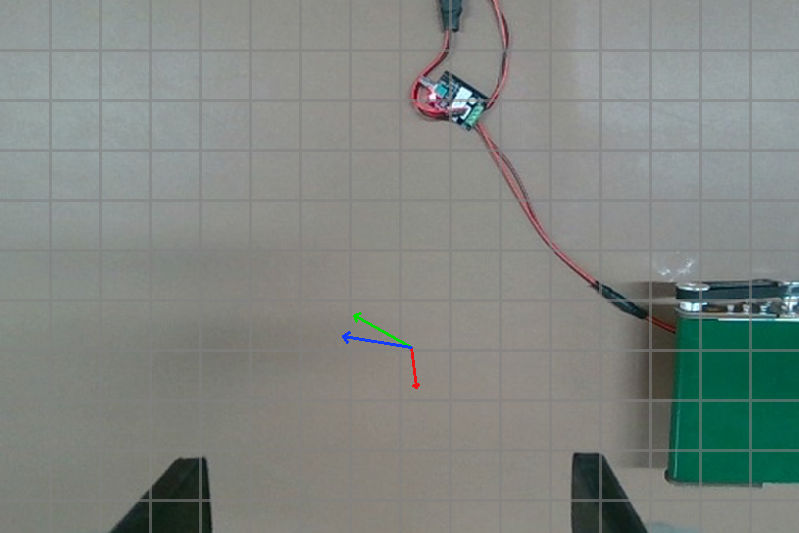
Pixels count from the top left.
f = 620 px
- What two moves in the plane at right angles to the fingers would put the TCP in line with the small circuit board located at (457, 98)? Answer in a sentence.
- Along its own axes, the gripper should go toward the small circuit board located at (457, 98) by 32 millimetres right and 153 millimetres up.
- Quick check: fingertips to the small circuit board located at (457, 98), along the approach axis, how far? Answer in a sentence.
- The axial distance from the jaws to the small circuit board located at (457, 98) is 415 millimetres.
